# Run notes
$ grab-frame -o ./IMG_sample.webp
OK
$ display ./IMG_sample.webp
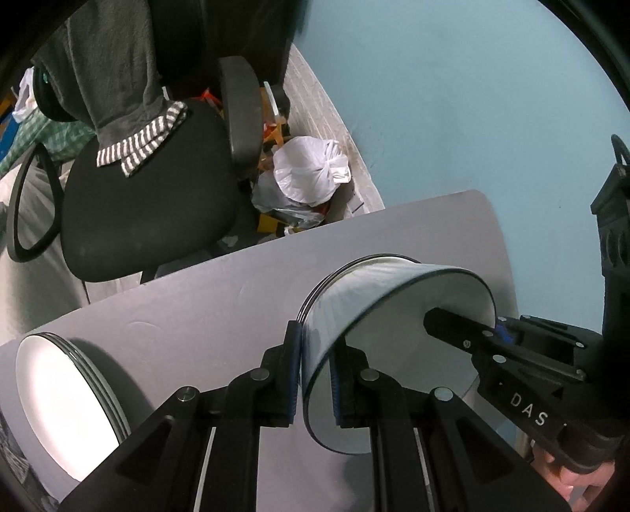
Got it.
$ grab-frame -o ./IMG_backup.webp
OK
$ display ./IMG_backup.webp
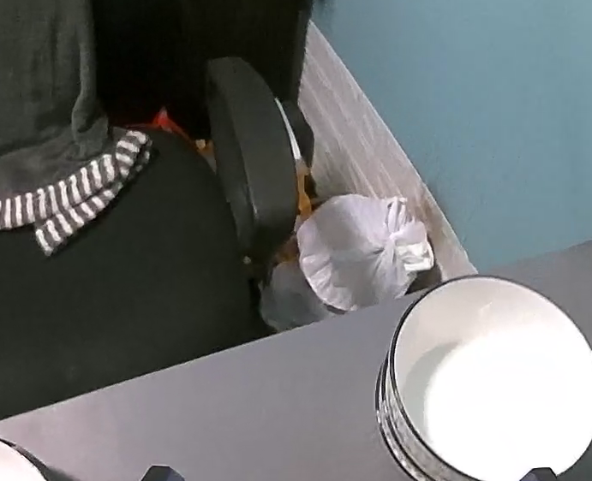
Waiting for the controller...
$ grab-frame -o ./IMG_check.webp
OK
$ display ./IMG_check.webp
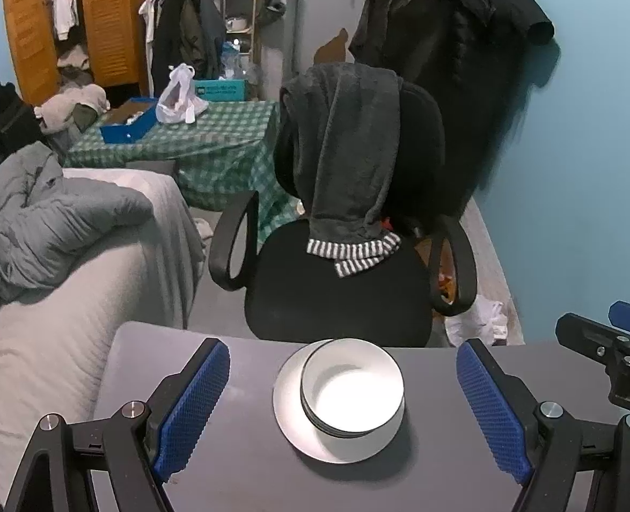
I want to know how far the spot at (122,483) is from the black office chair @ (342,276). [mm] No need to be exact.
~794 millimeters.
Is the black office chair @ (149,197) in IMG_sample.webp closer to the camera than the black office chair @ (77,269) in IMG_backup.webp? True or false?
True.
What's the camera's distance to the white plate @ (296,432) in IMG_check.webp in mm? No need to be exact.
~357 millimeters.
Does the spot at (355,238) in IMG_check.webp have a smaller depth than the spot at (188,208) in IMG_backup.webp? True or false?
False.
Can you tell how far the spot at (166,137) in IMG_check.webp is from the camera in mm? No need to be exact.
~1383 millimeters.
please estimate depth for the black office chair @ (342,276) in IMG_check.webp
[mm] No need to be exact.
~839 millimeters.
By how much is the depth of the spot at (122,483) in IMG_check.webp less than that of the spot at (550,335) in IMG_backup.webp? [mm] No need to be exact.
208 millimeters.
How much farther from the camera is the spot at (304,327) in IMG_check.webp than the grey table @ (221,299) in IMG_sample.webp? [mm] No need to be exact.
550 millimeters.
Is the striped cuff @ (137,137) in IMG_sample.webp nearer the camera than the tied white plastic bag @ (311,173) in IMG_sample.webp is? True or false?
True.
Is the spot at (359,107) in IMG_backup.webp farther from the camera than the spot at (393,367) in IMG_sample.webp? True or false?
True.
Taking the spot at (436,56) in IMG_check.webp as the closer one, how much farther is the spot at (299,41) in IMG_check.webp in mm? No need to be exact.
~1585 millimeters.
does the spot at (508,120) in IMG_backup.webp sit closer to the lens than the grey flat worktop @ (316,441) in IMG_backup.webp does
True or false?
False.
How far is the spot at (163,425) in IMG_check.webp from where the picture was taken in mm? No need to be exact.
~75 millimeters.
